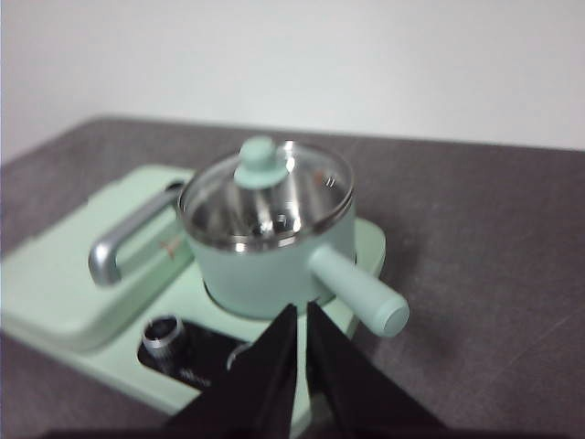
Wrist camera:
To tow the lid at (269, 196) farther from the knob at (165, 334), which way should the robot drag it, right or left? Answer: Right.
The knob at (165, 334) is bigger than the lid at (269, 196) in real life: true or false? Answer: False.
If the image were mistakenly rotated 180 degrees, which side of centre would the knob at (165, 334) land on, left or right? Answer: Right.
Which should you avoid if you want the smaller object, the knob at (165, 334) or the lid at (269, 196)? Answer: The lid.
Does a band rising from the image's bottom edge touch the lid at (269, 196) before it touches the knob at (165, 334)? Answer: No.
